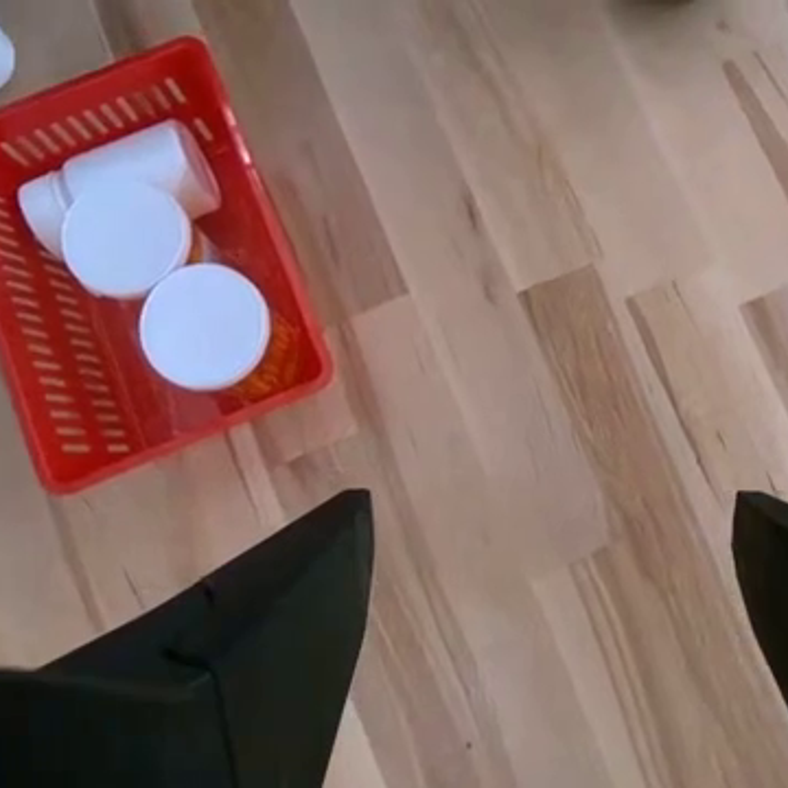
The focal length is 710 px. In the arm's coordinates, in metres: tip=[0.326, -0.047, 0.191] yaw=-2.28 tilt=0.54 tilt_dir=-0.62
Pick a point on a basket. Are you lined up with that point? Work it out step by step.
Basket: pixel (106, 416)
Where the gripper would land: (543, 521)
Gap right in the picture ≈ -0.185 m
Gap up in the picture ≈ 0.043 m
Picture right, in the arm's axes = (cos(yaw), sin(yaw)) = (cos(-2.28), sin(-2.28)) = (-0.651, -0.759)
Picture up, in the arm's axes = (-sin(yaw), cos(yaw)) = (0.759, -0.651)
Move = gap right × picture right + gap up × picture up = -0.185 × (-0.651, -0.759) + 0.043 × (0.759, -0.651) = (0.153, 0.112) m
Goal = tip + move = (0.326, -0.047) + (0.153, 0.112) = (0.479, 0.065) m
Length of the move = √(0.153² + 0.112²) = 0.190 m
Lined up (within 0.02 m)? 0.190 ≥ 0.02, so no
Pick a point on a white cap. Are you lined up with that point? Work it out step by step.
White cap: pixel (204, 325)
Where the gripper would land: (543, 521)
Gap right in the picture ≈ -0.120 m
Gap up in the picture ≈ 0.067 m
Picture right, in the arm's axes = (cos(yaw), sin(yaw)) = (cos(-2.28), sin(-2.28)) = (-0.651, -0.759)
Picture up, in the arm's axes = (-sin(yaw), cos(yaw)) = (0.759, -0.651)
Move = gap right × picture right + gap up × picture up = -0.120 × (-0.651, -0.759) + 0.067 × (0.759, -0.651) = (0.129, 0.047) m
Goal = tip + move = (0.326, -0.047) + (0.129, 0.047) = (0.455, 0.000) m
Length of the move = √(0.129² + 0.047²) = 0.137 m
Lined up (within 0.02 m)? 0.137 ≥ 0.02, so no
